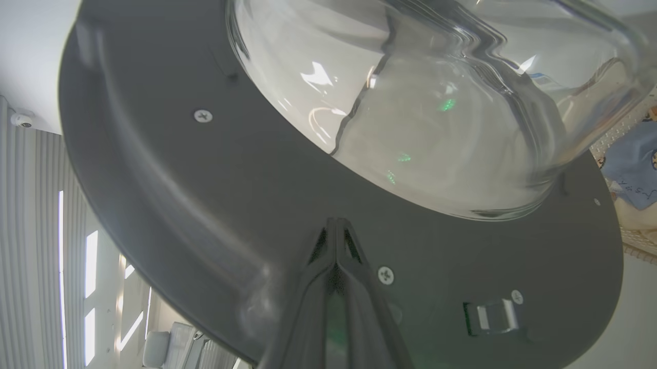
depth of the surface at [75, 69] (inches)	4.2
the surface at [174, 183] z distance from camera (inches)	3.7
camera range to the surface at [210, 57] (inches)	5.0
